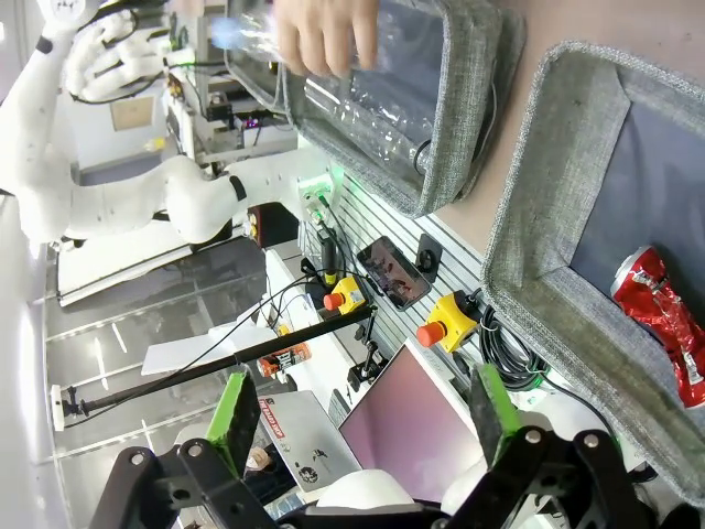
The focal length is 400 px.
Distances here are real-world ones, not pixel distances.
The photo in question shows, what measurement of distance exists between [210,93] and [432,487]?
90.53 inches

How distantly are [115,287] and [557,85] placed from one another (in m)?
3.929

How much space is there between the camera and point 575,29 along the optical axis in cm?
24.9

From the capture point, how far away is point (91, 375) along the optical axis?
9.208ft

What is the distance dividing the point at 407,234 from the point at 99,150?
493.1 centimetres

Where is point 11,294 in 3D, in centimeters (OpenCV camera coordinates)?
(-277.7, 18.5, 240.3)

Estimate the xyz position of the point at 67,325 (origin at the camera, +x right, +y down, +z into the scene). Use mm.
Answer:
(-2578, 484, 2958)

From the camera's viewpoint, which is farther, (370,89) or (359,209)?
(359,209)

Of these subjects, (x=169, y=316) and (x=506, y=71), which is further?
(x=169, y=316)

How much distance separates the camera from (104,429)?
2.452 metres

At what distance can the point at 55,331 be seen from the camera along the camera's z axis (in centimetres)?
288.0

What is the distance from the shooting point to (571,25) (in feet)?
0.823

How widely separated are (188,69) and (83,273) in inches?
90.53

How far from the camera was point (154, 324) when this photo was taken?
129.00 inches

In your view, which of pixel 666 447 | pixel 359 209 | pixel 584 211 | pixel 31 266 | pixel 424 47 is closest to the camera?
pixel 666 447

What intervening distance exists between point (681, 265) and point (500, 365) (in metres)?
0.416

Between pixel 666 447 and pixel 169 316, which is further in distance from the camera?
pixel 169 316

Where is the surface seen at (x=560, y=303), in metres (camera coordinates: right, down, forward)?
(0.190, 0.029, 0.333)

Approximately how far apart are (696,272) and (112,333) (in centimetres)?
376.9

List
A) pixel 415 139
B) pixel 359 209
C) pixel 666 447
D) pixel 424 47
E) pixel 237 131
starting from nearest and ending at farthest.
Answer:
pixel 666 447, pixel 424 47, pixel 415 139, pixel 359 209, pixel 237 131

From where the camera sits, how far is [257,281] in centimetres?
385.4

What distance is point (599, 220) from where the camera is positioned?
0.291m

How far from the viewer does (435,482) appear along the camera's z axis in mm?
737
